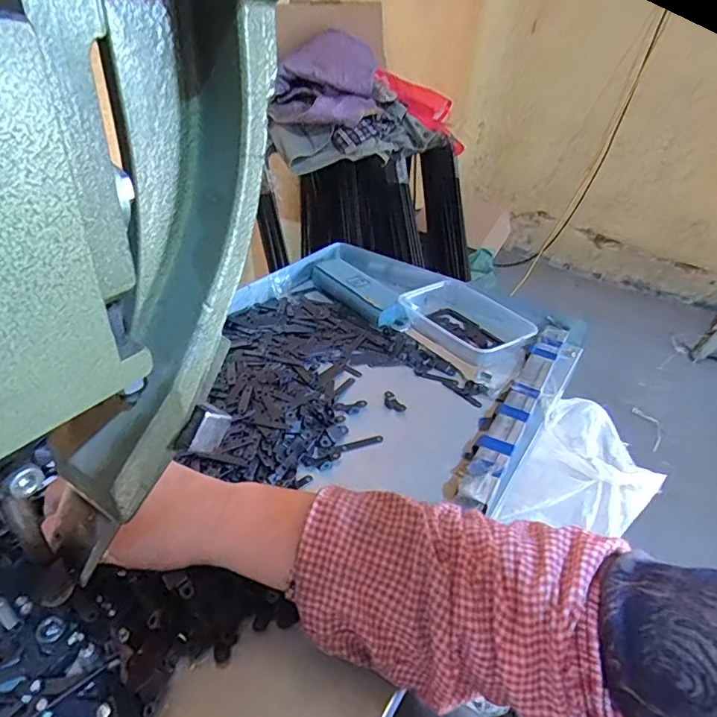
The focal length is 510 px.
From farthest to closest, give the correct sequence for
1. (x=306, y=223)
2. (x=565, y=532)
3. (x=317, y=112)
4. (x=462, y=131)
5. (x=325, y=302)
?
1. (x=462, y=131)
2. (x=306, y=223)
3. (x=317, y=112)
4. (x=325, y=302)
5. (x=565, y=532)

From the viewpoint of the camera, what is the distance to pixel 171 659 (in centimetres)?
33.1

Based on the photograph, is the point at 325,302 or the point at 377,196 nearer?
the point at 325,302

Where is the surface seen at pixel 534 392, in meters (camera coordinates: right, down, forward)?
(0.191, 0.037, 0.559)

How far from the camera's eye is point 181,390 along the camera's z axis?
0.224m

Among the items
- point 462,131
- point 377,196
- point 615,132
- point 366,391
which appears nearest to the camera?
point 366,391

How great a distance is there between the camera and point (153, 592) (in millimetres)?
351

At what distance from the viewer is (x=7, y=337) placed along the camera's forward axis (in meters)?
0.156

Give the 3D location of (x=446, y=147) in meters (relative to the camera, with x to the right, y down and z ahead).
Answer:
(0.278, -0.665, 1.617)

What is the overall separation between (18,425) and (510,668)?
276 millimetres

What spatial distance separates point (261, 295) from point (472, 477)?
0.390m

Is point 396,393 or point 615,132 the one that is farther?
point 615,132

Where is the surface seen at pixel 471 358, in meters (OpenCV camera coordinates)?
(0.138, 0.000, 0.626)

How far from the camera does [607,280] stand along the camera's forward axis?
263.8 centimetres

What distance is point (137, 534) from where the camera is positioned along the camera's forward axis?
0.329 m

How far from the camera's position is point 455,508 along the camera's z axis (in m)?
0.344

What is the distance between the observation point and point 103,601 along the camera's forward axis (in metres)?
0.352

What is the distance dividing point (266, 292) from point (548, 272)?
218.0cm

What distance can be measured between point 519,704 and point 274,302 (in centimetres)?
53.5

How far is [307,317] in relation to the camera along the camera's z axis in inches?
26.86

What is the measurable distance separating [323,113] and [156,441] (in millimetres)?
1325

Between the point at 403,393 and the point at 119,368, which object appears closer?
the point at 119,368

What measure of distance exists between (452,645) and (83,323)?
25.7cm
